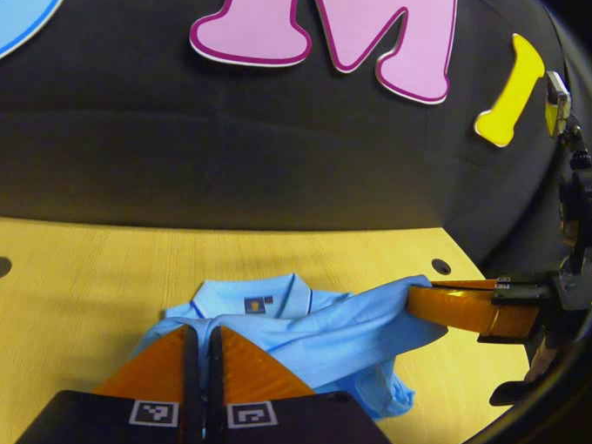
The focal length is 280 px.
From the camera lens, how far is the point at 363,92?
292 millimetres

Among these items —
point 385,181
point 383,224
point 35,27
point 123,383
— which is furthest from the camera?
point 383,224

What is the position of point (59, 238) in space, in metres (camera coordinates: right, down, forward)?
(-0.380, 0.038, 0.335)

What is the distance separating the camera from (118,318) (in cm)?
28.2

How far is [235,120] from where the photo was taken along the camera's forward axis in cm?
27.7

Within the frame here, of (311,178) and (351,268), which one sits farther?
(351,268)

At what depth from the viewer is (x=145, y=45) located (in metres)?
0.174

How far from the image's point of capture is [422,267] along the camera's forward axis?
0.554 metres

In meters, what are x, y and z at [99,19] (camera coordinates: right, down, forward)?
(-0.148, -0.203, 0.133)

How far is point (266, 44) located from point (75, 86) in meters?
0.194

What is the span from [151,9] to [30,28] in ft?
0.390

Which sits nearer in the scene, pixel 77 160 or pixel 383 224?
pixel 77 160

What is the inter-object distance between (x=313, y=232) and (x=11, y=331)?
531 millimetres

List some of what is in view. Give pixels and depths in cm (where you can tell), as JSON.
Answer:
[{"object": "collar", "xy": [247, 289], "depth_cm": 38.7}, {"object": "black booth wall", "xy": [173, 156], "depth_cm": 29.1}, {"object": "wooden bench", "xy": [43, 321], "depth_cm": 22.3}, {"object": "light blue shirt", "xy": [326, 334]}]

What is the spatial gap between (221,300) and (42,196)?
313mm

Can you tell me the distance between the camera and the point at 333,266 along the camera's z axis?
1.591ft

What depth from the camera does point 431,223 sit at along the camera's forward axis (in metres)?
0.647

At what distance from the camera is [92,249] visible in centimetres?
34.7
